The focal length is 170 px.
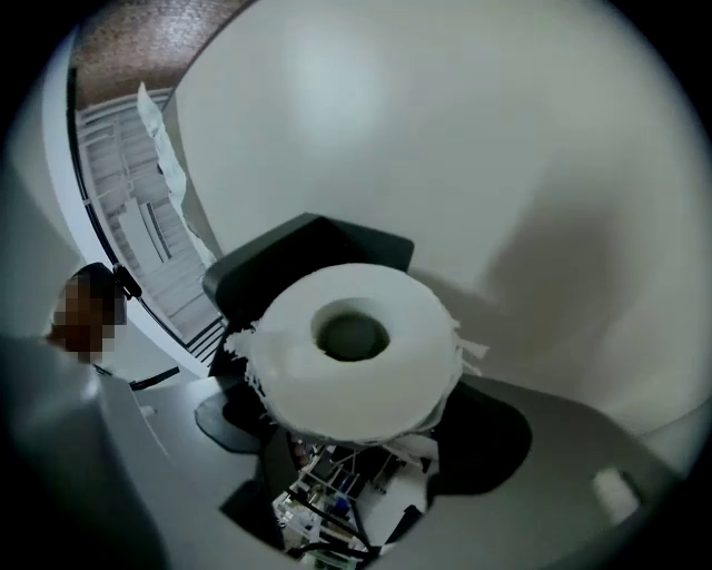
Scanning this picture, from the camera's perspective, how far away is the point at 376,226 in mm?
114

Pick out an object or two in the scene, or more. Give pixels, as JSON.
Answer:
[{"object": "holder", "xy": [300, 249]}, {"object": "white toilet paper roll", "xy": [333, 395]}]

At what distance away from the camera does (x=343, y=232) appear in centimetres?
13.1

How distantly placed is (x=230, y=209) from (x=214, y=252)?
8.88 inches

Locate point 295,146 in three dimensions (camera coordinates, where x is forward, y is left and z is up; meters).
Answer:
(0.101, 0.047, 0.103)

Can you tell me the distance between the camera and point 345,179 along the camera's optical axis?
10.2 cm

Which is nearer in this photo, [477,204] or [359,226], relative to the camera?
[477,204]

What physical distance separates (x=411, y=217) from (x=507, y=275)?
7.2 centimetres

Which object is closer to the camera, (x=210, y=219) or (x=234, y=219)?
(x=234, y=219)

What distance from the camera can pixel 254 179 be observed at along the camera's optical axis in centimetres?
14.3

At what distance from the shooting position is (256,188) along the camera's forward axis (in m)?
0.150

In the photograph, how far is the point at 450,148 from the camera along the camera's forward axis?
0.206 feet

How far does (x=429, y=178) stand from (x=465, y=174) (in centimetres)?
1.9

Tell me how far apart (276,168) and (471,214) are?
15.3 centimetres

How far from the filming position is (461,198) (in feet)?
0.246

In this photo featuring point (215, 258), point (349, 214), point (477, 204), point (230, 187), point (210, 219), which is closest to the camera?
point (477, 204)

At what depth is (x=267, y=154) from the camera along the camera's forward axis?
115 millimetres

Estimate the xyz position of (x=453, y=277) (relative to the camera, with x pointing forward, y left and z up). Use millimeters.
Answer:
(106, -66, 4)
